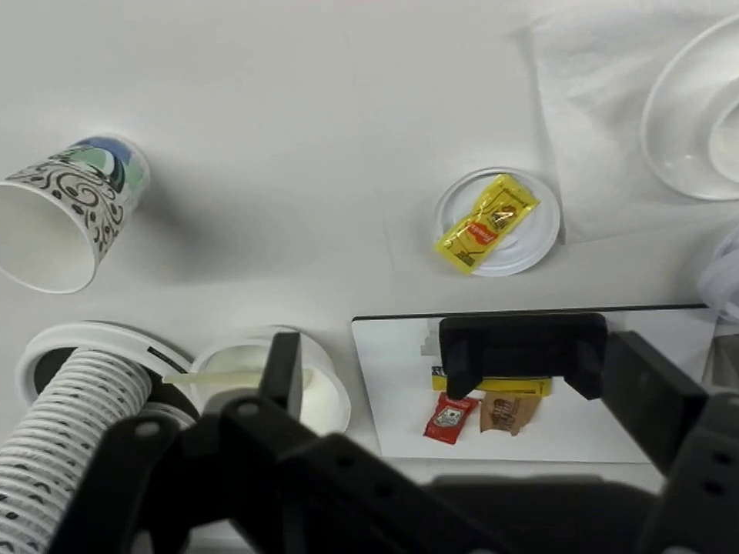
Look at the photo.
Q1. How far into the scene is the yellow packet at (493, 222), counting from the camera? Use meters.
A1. 0.432

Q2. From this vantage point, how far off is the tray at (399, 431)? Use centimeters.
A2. 60.3

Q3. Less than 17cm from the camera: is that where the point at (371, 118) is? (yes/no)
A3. no

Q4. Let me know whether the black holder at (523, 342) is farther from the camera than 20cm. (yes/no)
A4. yes

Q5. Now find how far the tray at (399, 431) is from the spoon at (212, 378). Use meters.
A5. 0.207

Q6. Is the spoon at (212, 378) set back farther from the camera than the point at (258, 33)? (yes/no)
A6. yes

